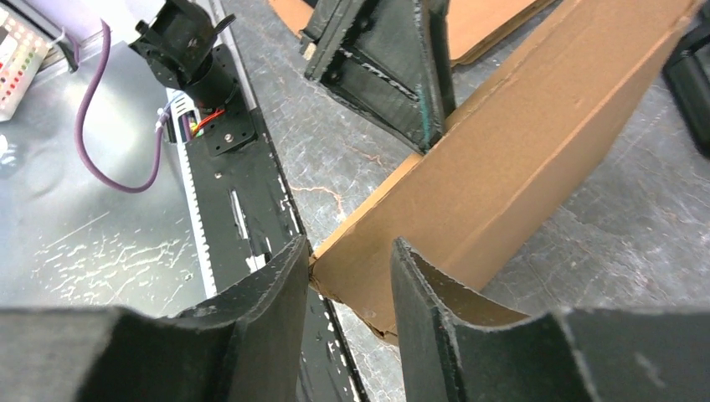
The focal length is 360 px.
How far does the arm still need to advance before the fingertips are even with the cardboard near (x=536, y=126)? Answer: 55 mm.
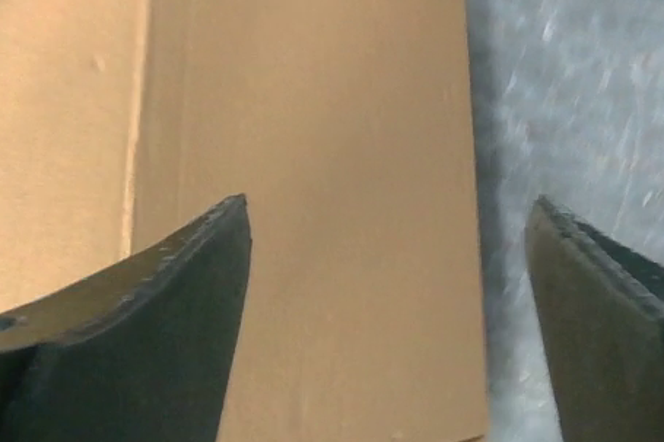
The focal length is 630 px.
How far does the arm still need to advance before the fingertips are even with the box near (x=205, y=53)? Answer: 77 mm.
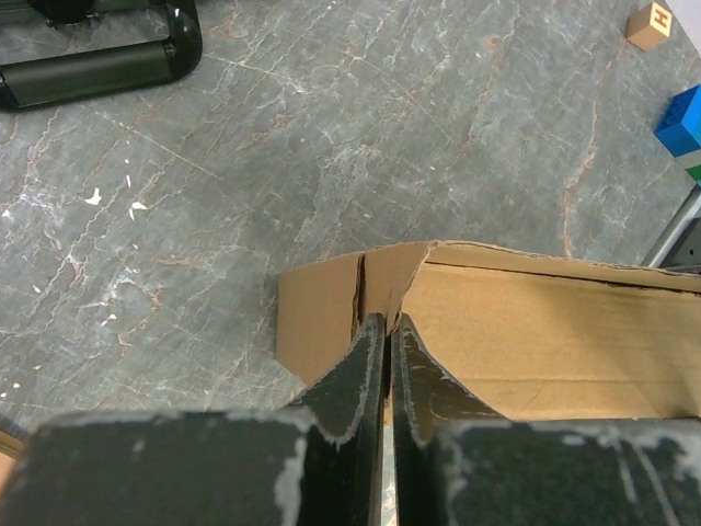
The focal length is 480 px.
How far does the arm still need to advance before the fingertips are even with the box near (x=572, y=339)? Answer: 21 mm.
